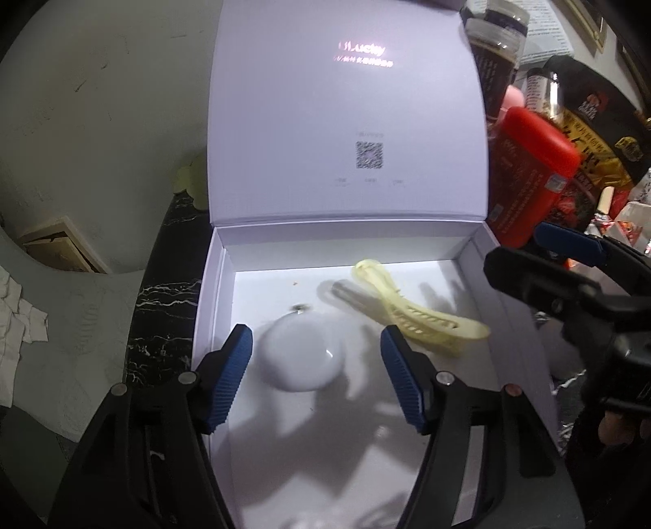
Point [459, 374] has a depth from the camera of 15.9 cm.
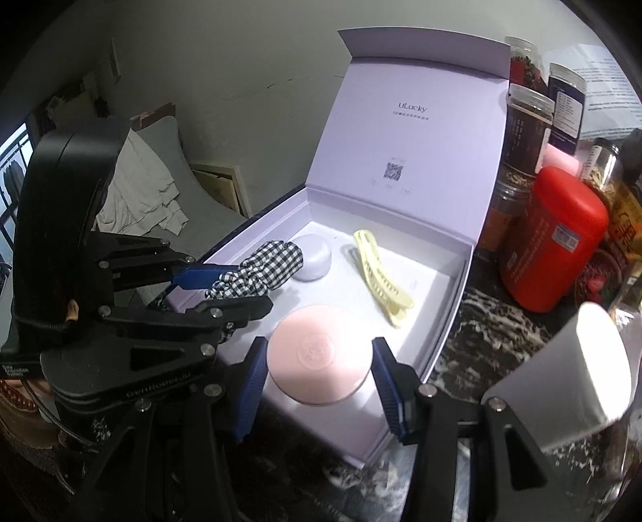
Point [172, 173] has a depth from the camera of 73.1 cm.
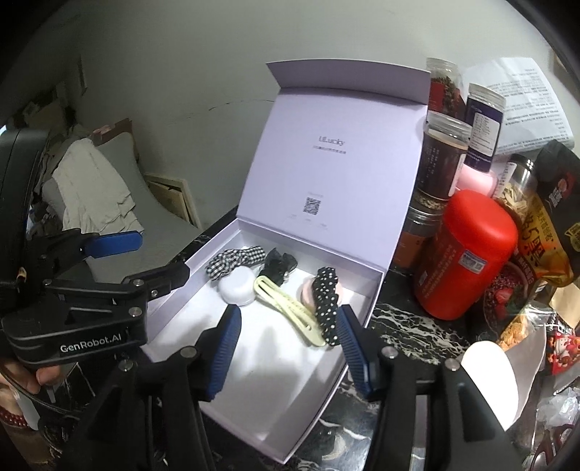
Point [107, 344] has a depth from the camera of 7.1 cm.
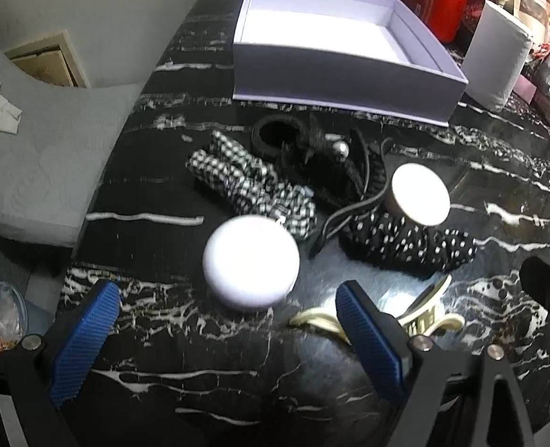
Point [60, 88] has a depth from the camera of 60.9 cm.
